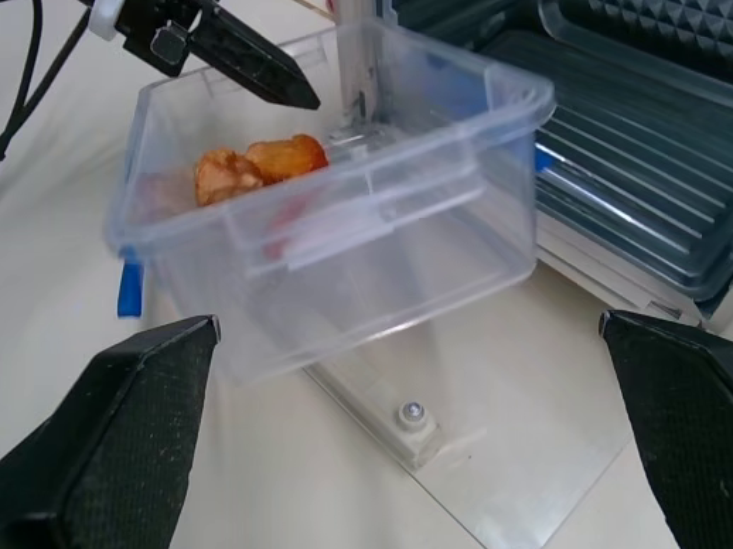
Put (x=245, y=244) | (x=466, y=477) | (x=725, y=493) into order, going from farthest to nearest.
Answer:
(x=466, y=477) > (x=245, y=244) > (x=725, y=493)

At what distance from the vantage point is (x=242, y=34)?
0.939 ft

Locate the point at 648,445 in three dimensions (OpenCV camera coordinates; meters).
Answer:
(0.044, 0.027, 0.085)

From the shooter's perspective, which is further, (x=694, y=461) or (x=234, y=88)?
(x=234, y=88)

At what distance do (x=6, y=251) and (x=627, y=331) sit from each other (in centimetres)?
37.6

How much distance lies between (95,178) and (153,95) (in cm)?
12.1

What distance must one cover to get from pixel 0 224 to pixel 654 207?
0.400 meters

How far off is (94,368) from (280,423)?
7.90 inches

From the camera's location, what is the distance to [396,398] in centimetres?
26.7

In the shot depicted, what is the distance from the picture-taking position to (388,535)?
232 mm

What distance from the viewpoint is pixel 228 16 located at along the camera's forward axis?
28.4 centimetres

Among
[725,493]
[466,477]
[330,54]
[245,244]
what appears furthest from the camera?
[330,54]

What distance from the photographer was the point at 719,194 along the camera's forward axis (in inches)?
11.53

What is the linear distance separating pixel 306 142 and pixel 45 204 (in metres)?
0.204

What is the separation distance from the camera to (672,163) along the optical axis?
316mm

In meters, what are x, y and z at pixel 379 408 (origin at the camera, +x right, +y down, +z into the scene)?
(0.006, 0.063, 0.262)

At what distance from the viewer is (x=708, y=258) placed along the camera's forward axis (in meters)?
0.261

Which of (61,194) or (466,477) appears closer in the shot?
(466,477)

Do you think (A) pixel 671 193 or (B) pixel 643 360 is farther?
(A) pixel 671 193

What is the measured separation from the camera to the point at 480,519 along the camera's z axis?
0.762ft

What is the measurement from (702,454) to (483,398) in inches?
7.92

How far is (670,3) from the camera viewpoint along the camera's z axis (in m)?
0.359

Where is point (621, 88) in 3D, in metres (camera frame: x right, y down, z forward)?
(0.174, -0.127, 0.374)
